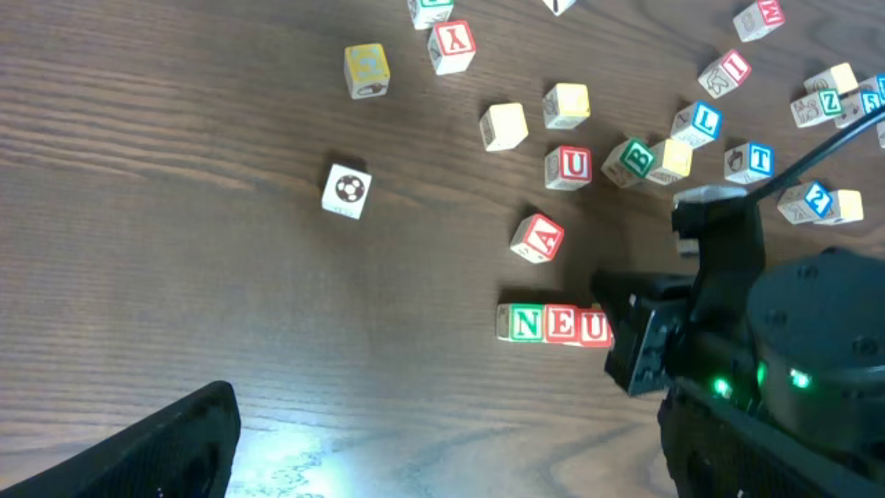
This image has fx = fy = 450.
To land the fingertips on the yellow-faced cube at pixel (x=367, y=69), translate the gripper 2.5 in to the left, 1.7 in up and 12.3 in forward.
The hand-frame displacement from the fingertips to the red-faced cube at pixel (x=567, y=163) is 4.1 in to the right, 1.2 in down and 12.2 in forward.
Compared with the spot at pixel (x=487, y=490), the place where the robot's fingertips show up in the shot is higher.
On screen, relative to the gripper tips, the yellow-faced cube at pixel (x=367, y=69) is higher.
